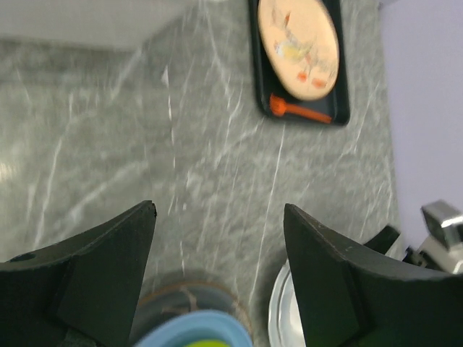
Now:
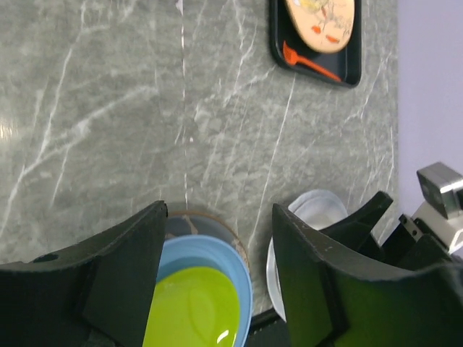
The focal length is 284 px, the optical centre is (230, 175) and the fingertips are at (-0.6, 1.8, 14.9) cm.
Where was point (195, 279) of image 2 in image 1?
out of view
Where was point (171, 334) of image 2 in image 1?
out of view
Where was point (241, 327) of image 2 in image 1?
out of view
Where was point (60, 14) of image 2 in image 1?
[49, 109]
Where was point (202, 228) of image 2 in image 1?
[200, 297]
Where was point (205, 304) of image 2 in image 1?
out of view
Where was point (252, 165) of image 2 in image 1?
[247, 221]
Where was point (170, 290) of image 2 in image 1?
out of view
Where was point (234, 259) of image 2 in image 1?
[233, 328]
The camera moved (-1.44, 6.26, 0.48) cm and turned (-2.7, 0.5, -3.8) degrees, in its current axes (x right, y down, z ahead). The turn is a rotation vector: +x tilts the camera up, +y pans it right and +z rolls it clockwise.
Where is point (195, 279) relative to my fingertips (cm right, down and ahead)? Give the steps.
Same point in image 1: out of view, so can't triangulate
Depth by eye ≈ 30.1 cm
Right of the camera = (x - centre x) × depth / focal length = (195 - 230) × 30.1 / 284 = -3.7 cm
Down from the camera = (y - centre y) × depth / focal length = (279 - 175) × 30.1 / 284 = 11.0 cm
From the fingertips = (right, down, depth) - fingertips = (-3.7, 11.0, 30.1) - (-0.6, 1.8, 14.9) = (-3.1, 9.2, 15.2) cm
Would closing now pinch that exact spot? no
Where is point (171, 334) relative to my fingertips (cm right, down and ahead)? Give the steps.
Same point in image 1: out of view, so can't triangulate
Depth by eye ≈ 29.5 cm
Right of the camera ≈ -6.2 cm
Down from the camera ≈ 16.7 cm
From the fingertips = (right, down, depth) - fingertips = (-6.2, 16.7, 29.5) - (-0.6, 1.8, 14.9) = (-5.6, 14.9, 14.6) cm
Would closing now pinch that exact spot? no
